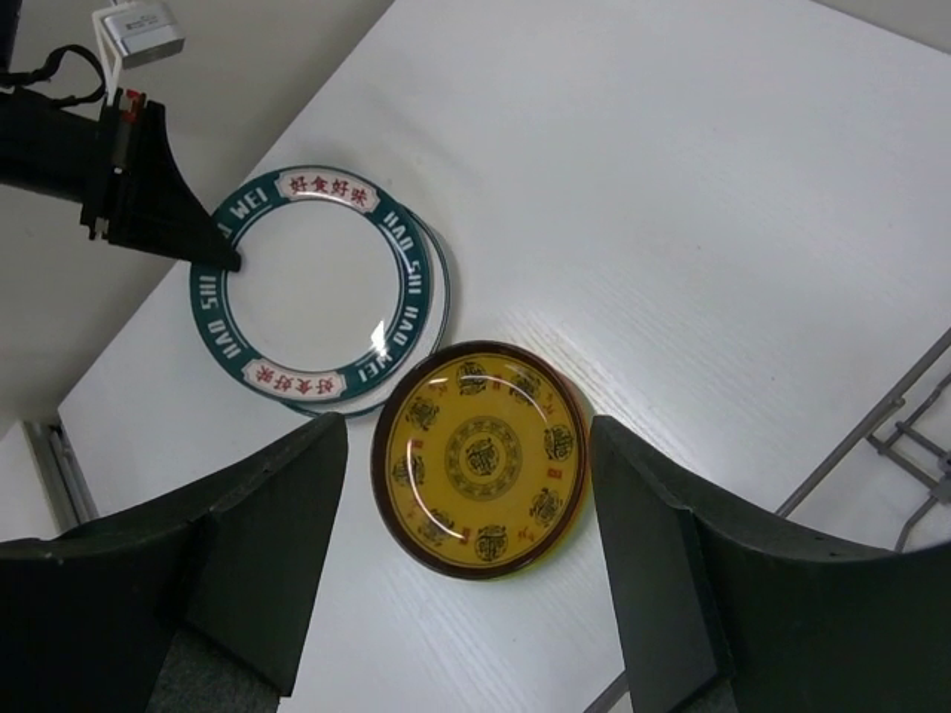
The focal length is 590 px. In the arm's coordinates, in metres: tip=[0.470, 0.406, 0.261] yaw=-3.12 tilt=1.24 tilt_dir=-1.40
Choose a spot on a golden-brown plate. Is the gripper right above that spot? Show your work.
Golden-brown plate: at (480, 444)
Where the gripper would land: (635, 501)
Offset right in the image ≈ -0.094 m
Offset up in the image ≈ 0.038 m
Image right, in the arm's axes = (cos(yaw), sin(yaw)) = (cos(-3.12), sin(-3.12)) = (-1.000, -0.022)
Image up, in the arm's axes = (-sin(yaw), cos(yaw)) = (0.022, -1.000)
Move = offset right × image right + offset up × image up = -0.094 × (-1.000, -0.022) + 0.038 × (0.022, -1.000) = (0.095, -0.036) m
Goal = tip + move = (0.470, 0.406) + (0.095, -0.036) = (0.565, 0.370) m
Distance to move = √(0.095² + (-0.036)²) = 0.102 m
Lined up (within 0.02 m)? 0.102 ≥ 0.02, so no
